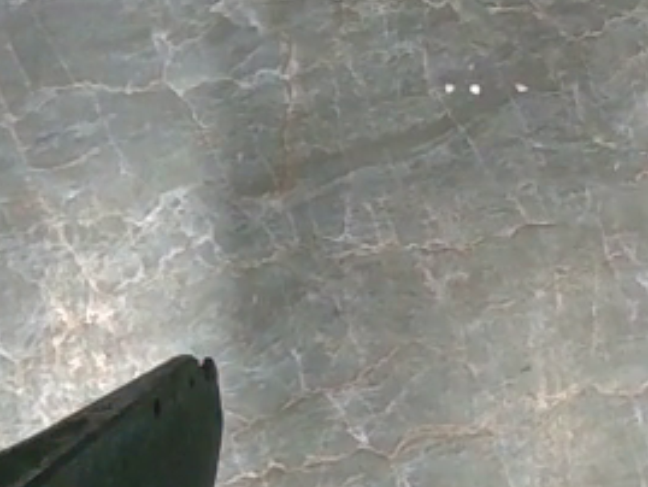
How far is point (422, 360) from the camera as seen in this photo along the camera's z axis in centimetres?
30.0

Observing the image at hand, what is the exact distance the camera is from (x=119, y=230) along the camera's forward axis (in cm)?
29.3

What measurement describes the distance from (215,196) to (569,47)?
0.109 metres

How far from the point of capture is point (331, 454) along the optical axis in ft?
0.984

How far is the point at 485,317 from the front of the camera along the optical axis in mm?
300

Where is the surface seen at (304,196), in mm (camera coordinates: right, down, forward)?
(-4, -13, 295)

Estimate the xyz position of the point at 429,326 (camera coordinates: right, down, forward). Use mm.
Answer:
(31, 24, 299)

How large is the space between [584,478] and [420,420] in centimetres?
5.3

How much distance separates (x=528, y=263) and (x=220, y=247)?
0.285 feet

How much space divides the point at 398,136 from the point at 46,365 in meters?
0.112

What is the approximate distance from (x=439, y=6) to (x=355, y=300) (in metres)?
0.086

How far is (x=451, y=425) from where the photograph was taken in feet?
0.988

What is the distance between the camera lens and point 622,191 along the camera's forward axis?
0.299 m

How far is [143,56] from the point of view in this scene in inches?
11.46

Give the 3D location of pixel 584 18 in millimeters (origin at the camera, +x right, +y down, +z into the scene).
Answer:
(76, -66, 296)

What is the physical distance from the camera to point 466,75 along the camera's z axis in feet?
0.969

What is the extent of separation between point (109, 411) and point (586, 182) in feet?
0.672

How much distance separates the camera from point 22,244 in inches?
11.52
